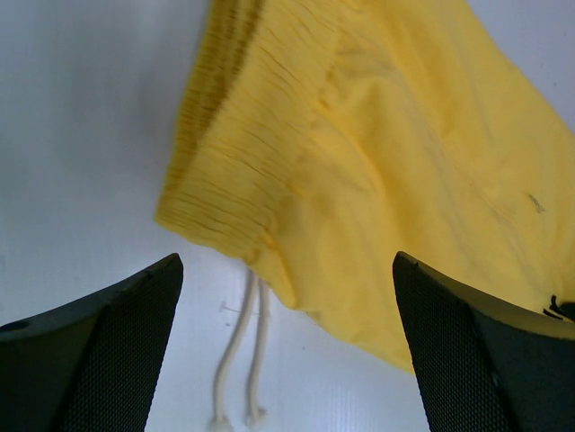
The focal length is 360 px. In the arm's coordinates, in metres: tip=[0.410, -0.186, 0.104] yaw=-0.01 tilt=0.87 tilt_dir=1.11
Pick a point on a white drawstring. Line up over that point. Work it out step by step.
White drawstring: pixel (256, 418)
Going straight down, the gripper lands at: (237, 239)
Error right in the picture ≈ 0.023 m
Error up in the picture ≈ -0.137 m
Picture right, in the arm's axes = (cos(yaw), sin(yaw)) = (cos(-0.01), sin(-0.01)) = (1.000, -0.010)
Picture up, in the arm's axes = (-sin(yaw), cos(yaw)) = (0.010, 1.000)
Move = error right * picture right + error up * picture up = 0.023 * (1.000, -0.010) + (-0.137) * (0.010, 1.000) = (0.022, -0.137) m
New position = tip + move = (0.410, -0.186) + (0.022, -0.137) = (0.432, -0.323) m
Length of the move = sqrt(0.022^2 + (-0.137)^2) = 0.139 m
Lined up before the move (within 0.02 m)? 0.139 >= 0.02, so no
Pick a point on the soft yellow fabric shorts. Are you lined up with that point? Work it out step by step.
Soft yellow fabric shorts: pixel (354, 132)
Going straight down, the gripper lands at: (237, 239)
Error right in the picture ≈ 0.092 m
Error up in the picture ≈ 0.063 m
Picture right, in the arm's axes = (cos(yaw), sin(yaw)) = (cos(-0.01), sin(-0.01)) = (1.000, -0.010)
Picture up, in the arm's axes = (-sin(yaw), cos(yaw)) = (0.010, 1.000)
Move = error right * picture right + error up * picture up = 0.092 * (1.000, -0.010) + 0.063 * (0.010, 1.000) = (0.093, 0.062) m
New position = tip + move = (0.410, -0.186) + (0.093, 0.062) = (0.503, -0.124) m
Length of the move = sqrt(0.093^2 + 0.062^2) = 0.112 m
Lined up (within 0.02 m)? 0.112 >= 0.02, so no
